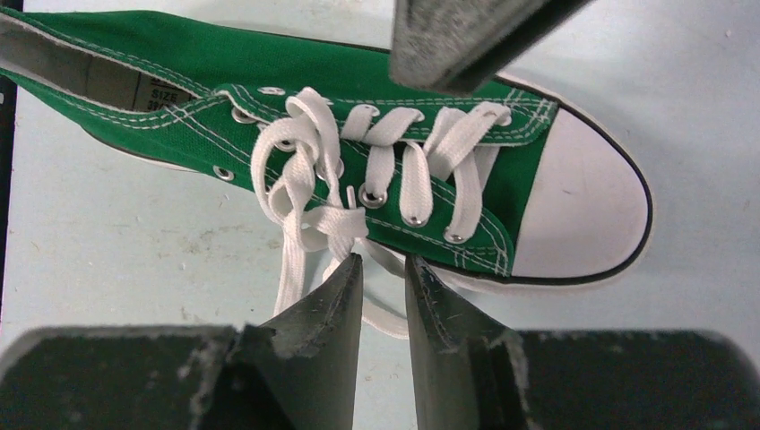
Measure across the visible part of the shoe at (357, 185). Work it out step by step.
True size: about 22.6 cm
Edges: (107, 143), (649, 234)
Size in the image = sqrt((649 - 107)^2 + (234 - 143)^2) = 550 px
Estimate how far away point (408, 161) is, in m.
0.134
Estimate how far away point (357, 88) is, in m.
0.157
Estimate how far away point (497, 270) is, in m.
0.151
